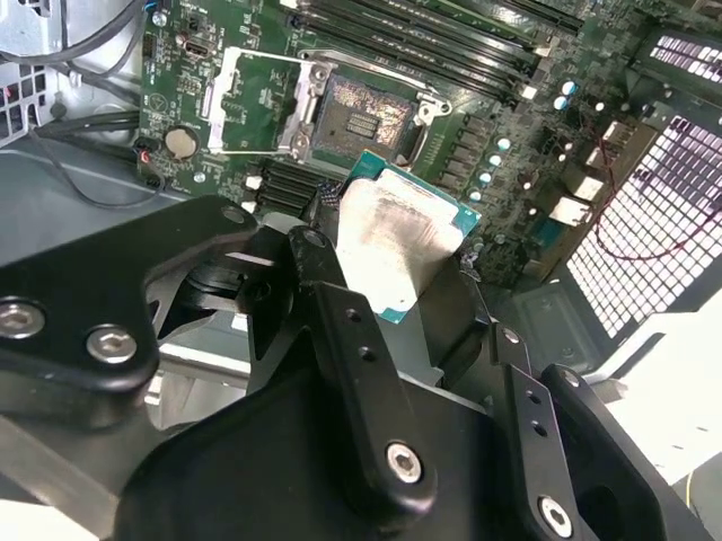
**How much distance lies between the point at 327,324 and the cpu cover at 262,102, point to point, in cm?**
Roughly 24.7 centimeters.

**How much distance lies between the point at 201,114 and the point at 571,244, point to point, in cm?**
Roughly 26.8 centimeters.

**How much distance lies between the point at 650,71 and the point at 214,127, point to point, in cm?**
Roughly 25.2 centimeters.

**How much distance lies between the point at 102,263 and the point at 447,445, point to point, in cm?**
Roughly 6.6 centimeters.

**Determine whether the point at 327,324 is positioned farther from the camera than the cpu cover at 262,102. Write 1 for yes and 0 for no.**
0

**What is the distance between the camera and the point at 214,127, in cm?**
Somewhere near 25.3 centimeters.

